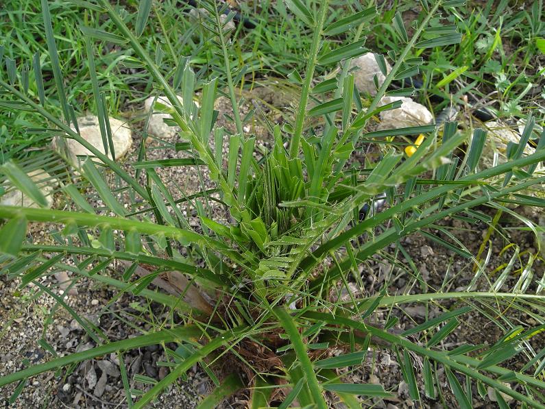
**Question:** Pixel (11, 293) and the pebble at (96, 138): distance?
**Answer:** 0.37 m.

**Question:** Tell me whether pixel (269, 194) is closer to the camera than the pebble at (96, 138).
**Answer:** Yes.

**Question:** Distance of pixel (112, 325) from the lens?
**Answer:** 1.40 m.

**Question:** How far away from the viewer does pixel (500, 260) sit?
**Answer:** 1.49 m.

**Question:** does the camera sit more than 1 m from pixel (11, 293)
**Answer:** Yes.

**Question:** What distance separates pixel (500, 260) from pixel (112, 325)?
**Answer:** 0.77 m.

